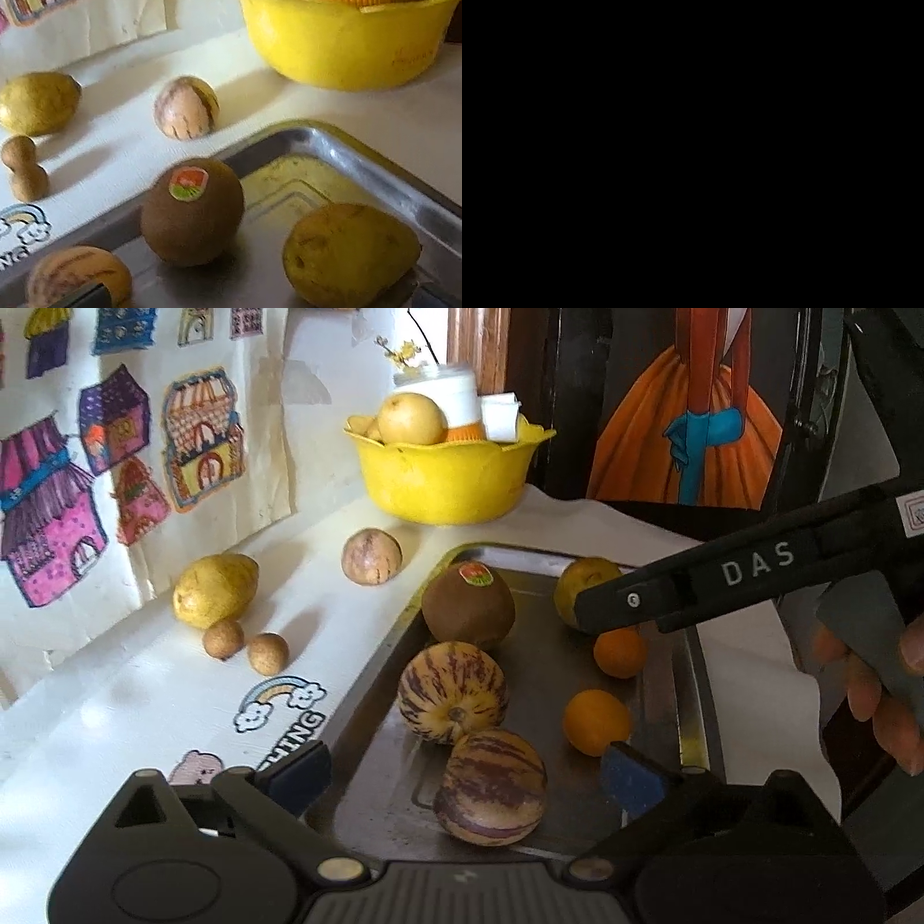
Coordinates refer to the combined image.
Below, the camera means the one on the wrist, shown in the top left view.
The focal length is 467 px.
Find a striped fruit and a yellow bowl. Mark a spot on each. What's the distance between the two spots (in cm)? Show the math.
Striped fruit: pixel (186, 116), depth ≈ 32.1 cm
Yellow bowl: pixel (343, 38), depth ≈ 30.7 cm
Difference across the image ≈ 12.1 cm
Depth difference = 32.1 − 30.7 = 1.4 cm
Distance = √(difference across the image² + depth difference²) = √(12.1² + 1.4²) = 12.2 cm
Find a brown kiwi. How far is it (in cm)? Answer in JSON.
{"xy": [192, 211], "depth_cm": 23.1}
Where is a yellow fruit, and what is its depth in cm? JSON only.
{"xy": [38, 102], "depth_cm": 32.7}
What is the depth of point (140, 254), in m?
0.266
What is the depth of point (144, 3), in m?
0.396
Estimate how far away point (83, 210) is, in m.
0.295
